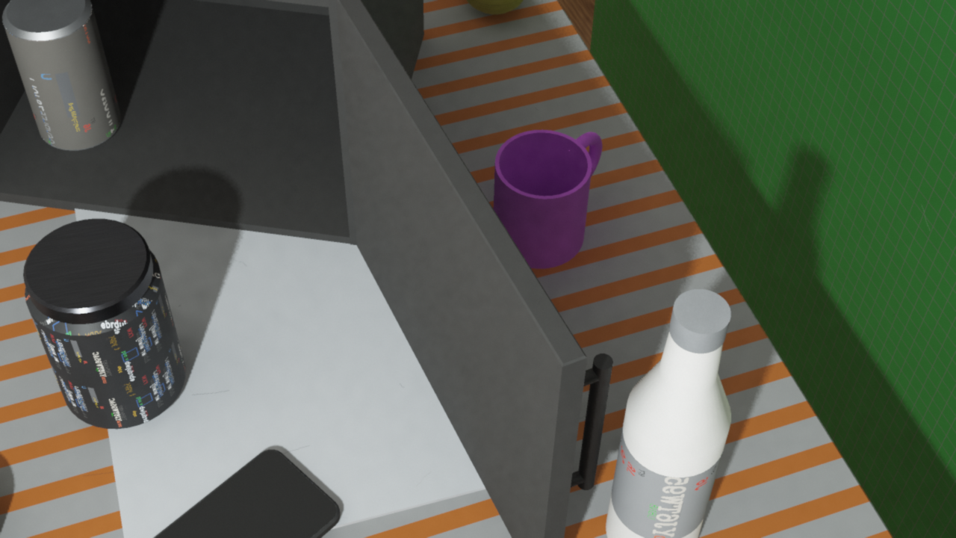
Operator: Can you tell if the jar at (104, 322) is more than 0.4 m away from the camera?
Robot: yes
Operator: How far is the spot at pixel (9, 140) from where the picture was taken (m)?
Robot: about 1.076 m
Operator: Please report the distance between the lens and the can at (63, 71). I need it in m.
Robot: about 1.002 m
